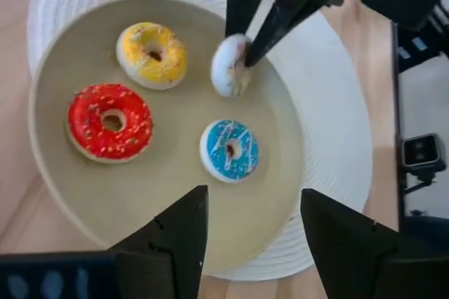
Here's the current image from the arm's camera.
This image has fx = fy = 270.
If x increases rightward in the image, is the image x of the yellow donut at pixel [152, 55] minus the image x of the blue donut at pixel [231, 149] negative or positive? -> Negative
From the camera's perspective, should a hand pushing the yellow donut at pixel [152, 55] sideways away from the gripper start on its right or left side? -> Right
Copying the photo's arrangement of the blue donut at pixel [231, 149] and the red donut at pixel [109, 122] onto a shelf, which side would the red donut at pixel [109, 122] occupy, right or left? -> Left
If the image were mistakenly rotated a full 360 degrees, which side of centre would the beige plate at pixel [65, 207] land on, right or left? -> Left
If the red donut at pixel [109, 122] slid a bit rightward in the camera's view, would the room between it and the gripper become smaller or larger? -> Smaller
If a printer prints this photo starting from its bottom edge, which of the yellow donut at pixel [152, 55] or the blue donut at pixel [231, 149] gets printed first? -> The blue donut
